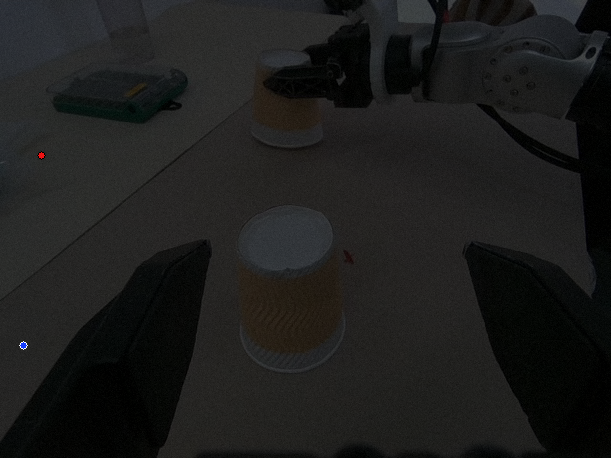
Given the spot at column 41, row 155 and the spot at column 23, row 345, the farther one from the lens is the spot at column 41, row 155.
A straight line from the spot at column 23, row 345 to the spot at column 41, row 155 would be 24.9 cm long.
